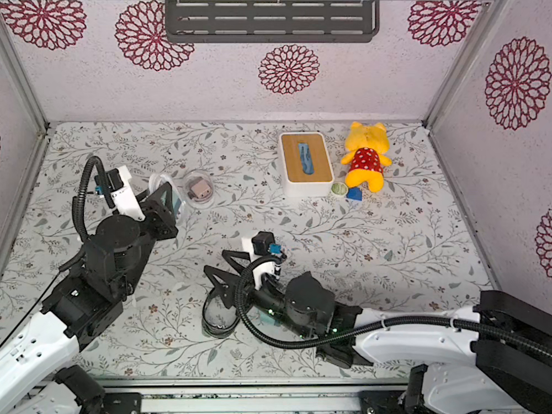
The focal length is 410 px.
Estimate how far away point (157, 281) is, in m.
0.93
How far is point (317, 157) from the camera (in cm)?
108.2
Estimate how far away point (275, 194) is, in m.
1.08
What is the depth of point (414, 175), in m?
1.12
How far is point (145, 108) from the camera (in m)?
1.24
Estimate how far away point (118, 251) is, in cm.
52.4
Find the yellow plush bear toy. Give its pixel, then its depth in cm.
(367, 145), 109.0 cm
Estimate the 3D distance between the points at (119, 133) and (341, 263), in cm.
71.5
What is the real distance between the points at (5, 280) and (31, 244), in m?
0.10
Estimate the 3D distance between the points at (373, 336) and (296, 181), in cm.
50.3
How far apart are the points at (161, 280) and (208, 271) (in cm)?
25.1
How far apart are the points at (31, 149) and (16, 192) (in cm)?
16.0
